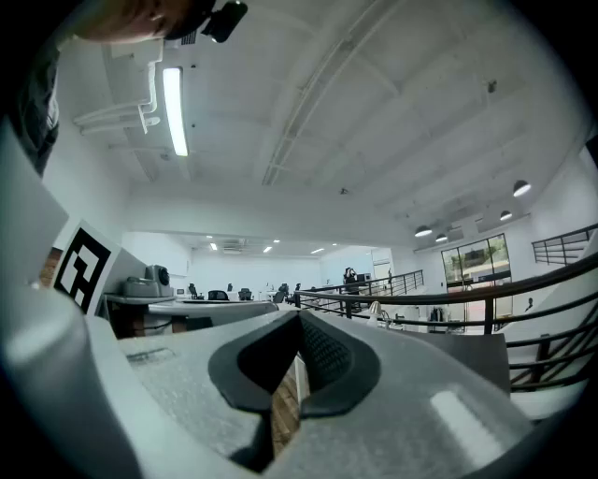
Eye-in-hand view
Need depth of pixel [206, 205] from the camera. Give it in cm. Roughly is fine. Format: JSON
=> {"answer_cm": 258}
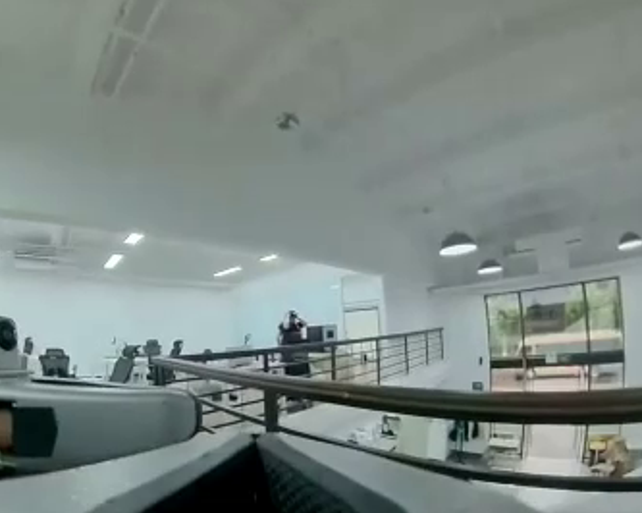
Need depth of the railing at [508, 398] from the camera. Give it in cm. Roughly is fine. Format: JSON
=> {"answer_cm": 66}
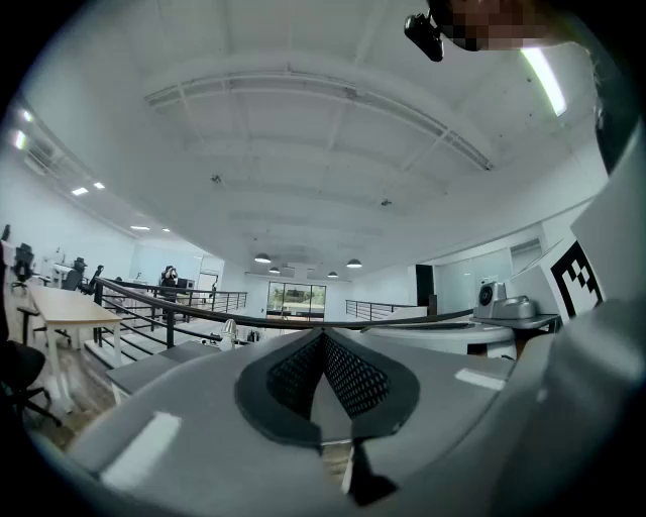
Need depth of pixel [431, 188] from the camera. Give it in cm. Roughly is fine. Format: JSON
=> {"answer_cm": 298}
